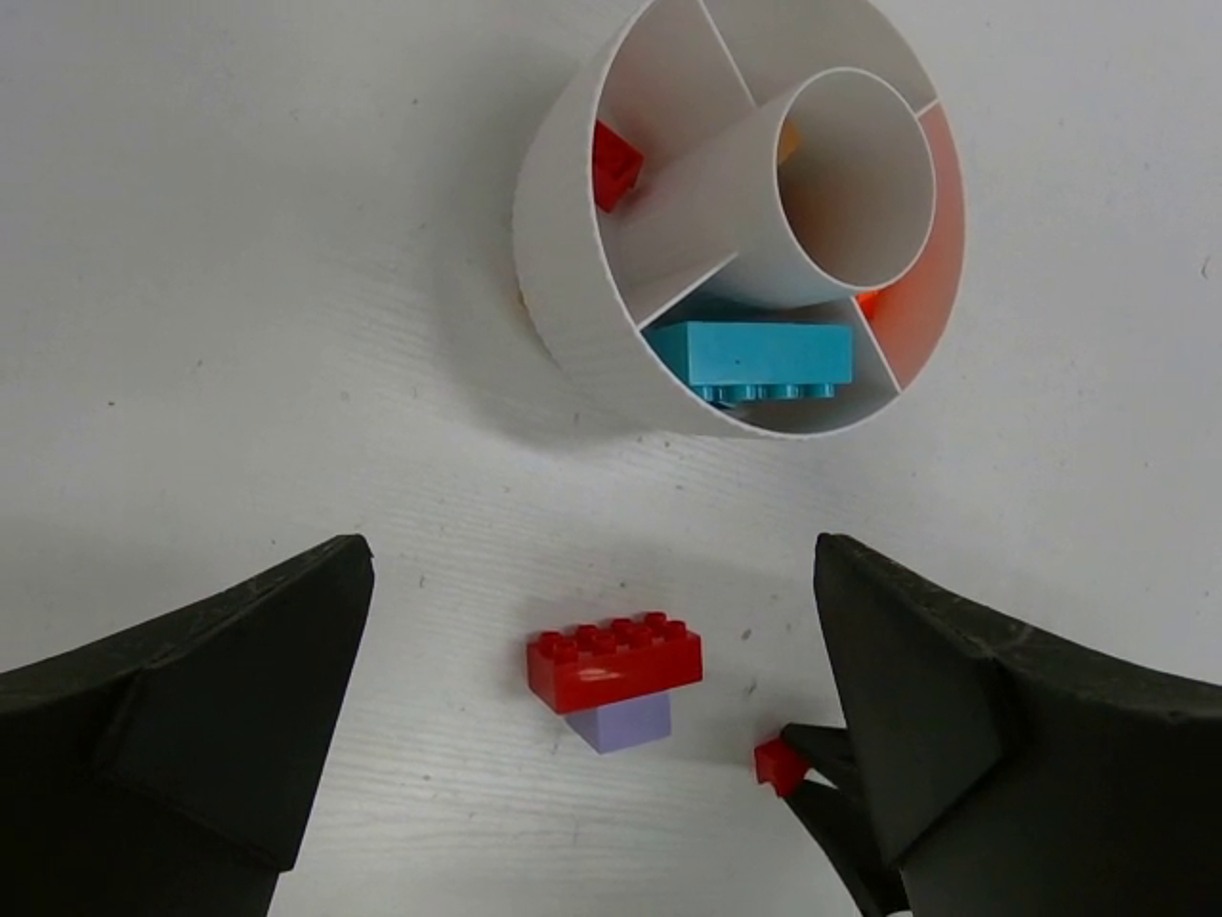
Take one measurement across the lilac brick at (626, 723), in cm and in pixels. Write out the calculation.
Real size ≈ 3.4 cm
Edge pixels: (583, 735), (669, 713)
Size in the image = √((669 − 583)² + (735 − 713)²) = 89 px
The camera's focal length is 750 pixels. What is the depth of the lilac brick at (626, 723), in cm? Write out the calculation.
Depth = focal length × real size ÷ size in the image = 750 × 3.4 ÷ 89 = 28.7 cm
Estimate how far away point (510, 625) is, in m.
0.298
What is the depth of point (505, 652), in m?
0.297
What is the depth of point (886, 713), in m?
0.111
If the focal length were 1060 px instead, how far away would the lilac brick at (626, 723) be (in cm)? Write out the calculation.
Depth = focal length × real size ÷ size in the image = 1060 × 3.4 ÷ 89 = 40.5 cm
